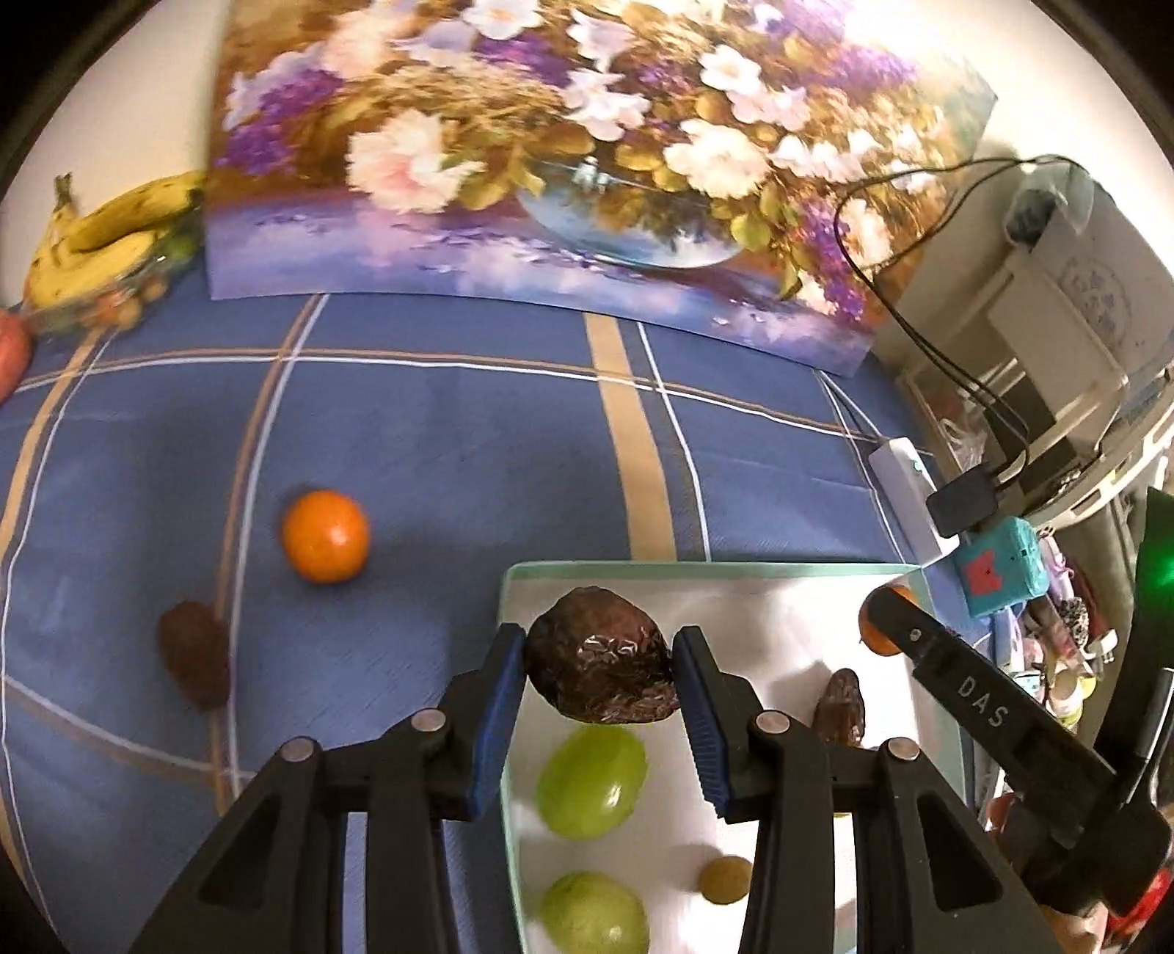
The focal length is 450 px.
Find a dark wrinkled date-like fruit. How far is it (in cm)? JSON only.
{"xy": [596, 654], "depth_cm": 10.6}
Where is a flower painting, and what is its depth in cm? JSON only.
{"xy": [650, 160], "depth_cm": 22.3}
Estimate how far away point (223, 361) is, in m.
0.195
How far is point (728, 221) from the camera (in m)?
0.265
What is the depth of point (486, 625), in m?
0.187
